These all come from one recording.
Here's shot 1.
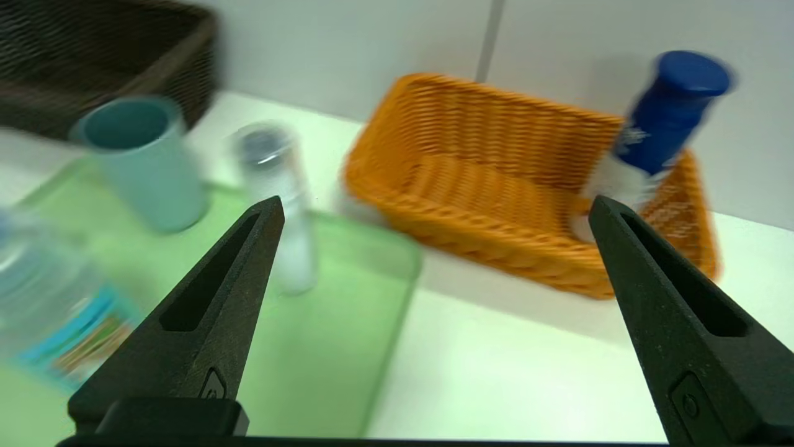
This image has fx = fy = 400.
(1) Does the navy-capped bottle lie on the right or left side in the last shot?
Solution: right
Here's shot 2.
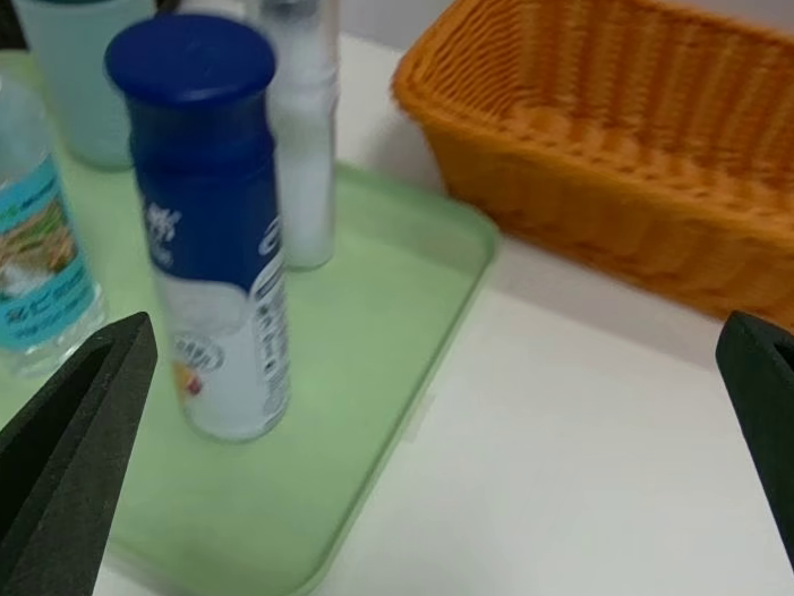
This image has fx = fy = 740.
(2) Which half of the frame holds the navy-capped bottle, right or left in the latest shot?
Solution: left
